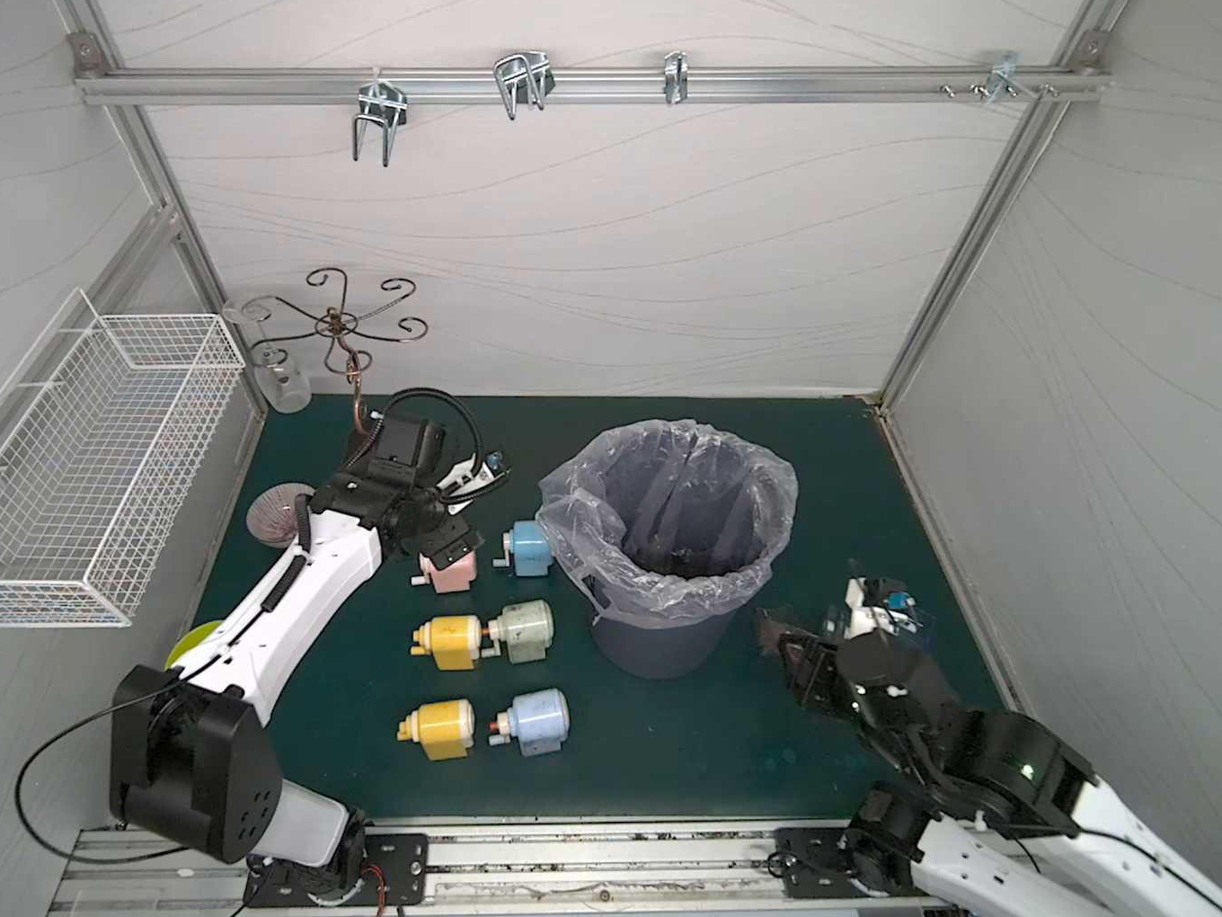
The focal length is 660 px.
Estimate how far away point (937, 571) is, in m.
1.008
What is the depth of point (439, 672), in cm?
89.9
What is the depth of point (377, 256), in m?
1.042
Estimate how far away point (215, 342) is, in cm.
76.6
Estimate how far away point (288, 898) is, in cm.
72.8
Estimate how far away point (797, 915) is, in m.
0.729
